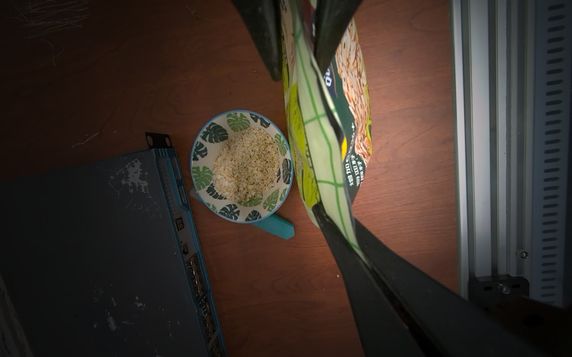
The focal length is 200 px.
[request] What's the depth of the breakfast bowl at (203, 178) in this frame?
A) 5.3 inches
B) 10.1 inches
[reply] B
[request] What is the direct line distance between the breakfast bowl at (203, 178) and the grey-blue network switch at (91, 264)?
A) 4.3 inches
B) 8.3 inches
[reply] B
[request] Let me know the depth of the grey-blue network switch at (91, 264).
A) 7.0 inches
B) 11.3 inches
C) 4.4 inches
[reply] B
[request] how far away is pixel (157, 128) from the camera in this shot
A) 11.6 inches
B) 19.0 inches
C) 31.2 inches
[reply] A
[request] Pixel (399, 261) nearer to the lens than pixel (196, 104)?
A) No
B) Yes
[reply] B
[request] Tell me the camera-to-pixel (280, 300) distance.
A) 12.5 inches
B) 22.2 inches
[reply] A
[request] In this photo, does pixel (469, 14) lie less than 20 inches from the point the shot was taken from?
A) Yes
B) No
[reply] A
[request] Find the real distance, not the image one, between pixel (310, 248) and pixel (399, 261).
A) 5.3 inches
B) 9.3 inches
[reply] B
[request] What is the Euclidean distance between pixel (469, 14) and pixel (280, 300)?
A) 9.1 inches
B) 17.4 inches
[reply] B
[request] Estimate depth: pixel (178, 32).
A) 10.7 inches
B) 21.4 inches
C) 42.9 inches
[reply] A
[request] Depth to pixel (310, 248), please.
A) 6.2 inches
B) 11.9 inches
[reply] B
